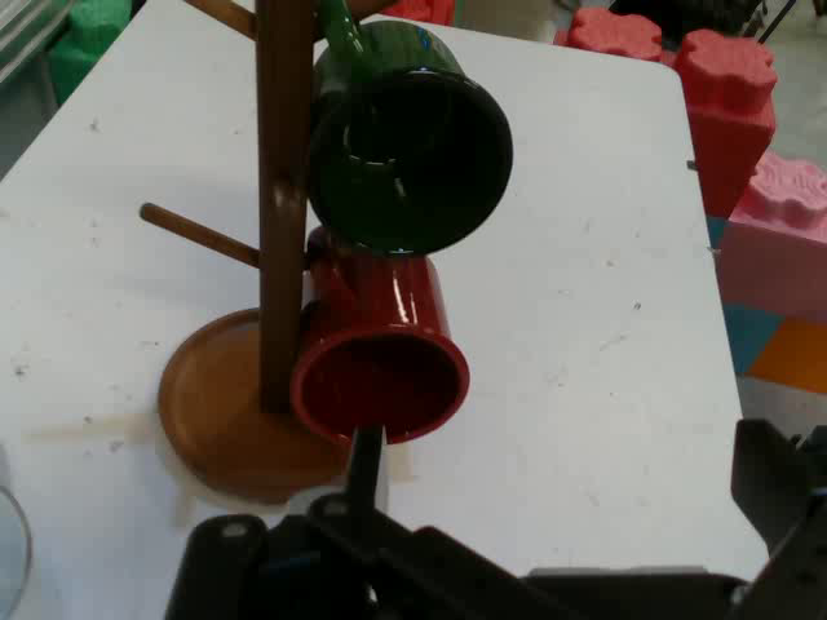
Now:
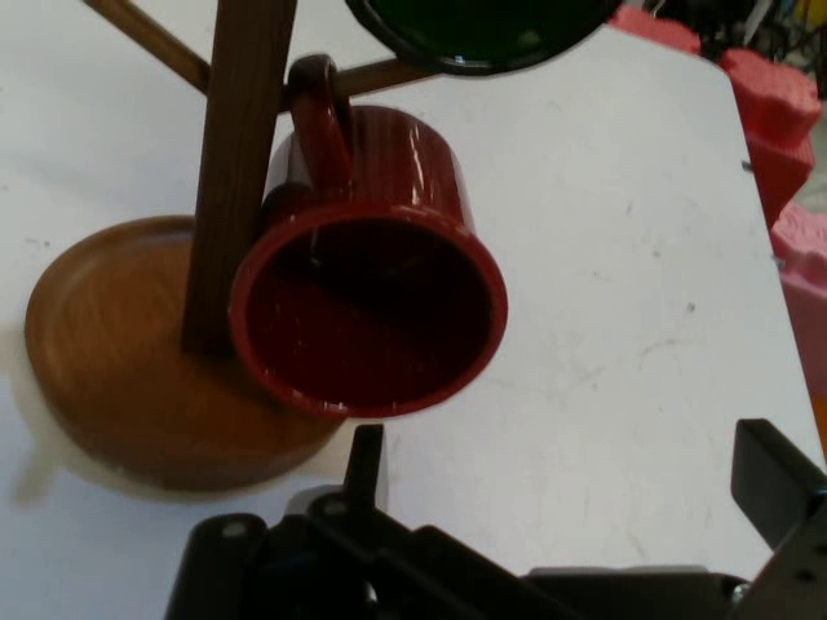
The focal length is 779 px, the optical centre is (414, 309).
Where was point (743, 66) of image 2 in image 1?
[703, 48]
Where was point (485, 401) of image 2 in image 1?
[477, 411]
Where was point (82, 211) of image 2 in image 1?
[174, 311]
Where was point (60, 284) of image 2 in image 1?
[175, 378]
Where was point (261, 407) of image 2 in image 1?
[320, 444]
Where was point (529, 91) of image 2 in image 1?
hidden
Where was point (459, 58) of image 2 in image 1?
[404, 251]
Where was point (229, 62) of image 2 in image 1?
[270, 257]
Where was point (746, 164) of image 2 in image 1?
[690, 163]
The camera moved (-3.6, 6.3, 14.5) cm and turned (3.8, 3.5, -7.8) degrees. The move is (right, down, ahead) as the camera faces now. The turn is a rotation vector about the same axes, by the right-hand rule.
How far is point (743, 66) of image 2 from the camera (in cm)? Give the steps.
Match in image 1: (703, 48)
Lens distortion: small
Corrected for the turn = (703, 48) rotated by (-3.8, -3.5, 7.8) degrees = (673, 146)
Parallax in y = 146 - 66 = 80 px
Pixels from centre = 146 - 309 = -163 px
Depth = (focal length * move down - pixels from centre * move ahead) / parallax = (779 * 6.3 - (-163) * 14.5) / 80 = (4907.7 - (-2363.5)) / 80 = 7271.2 / 80 = 90.9 cm
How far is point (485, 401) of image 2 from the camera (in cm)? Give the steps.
Match in image 1: (477, 411)
Lens distortion: small
Corrected for the turn = (477, 411) rotated by (-3.8, -3.5, 7.8) degrees = (412, 468)
Parallax in x = 412 - 485 = -73 px
Pixels from centre = 412 - 414 = -2 px
Depth = (focal length * move right - pixels from centre * move ahead) / parallax = (779 * (-3.6) - (-2) * 14.5) / (-73) = (-2804.4 - (-29)) / (-73) = -2775.4 / (-73) = 38.0 cm
